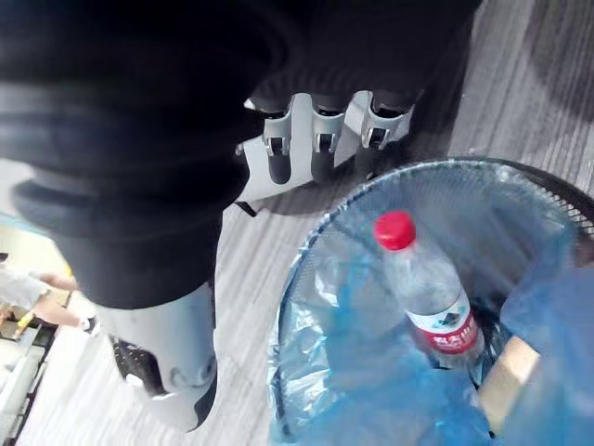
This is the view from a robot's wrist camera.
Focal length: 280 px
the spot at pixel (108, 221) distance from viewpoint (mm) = 68
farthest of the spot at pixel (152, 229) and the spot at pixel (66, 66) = spot at pixel (152, 229)
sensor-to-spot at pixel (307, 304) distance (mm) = 281
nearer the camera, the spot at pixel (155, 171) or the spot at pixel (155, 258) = spot at pixel (155, 171)
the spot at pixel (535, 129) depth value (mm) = 416
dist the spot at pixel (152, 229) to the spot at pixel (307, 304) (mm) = 229
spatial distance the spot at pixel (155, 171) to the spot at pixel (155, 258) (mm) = 65
